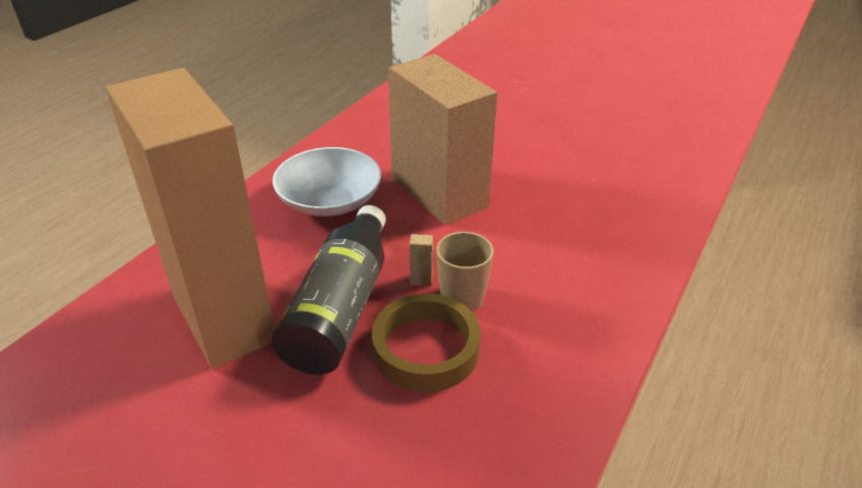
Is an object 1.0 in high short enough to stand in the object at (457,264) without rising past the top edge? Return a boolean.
True

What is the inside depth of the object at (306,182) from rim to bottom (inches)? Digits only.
1.3

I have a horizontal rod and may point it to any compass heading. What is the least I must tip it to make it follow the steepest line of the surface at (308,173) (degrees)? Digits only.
40

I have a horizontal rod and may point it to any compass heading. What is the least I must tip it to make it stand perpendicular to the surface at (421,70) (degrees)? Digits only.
90

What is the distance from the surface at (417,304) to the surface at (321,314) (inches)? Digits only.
4.0

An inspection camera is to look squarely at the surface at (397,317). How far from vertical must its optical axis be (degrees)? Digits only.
89

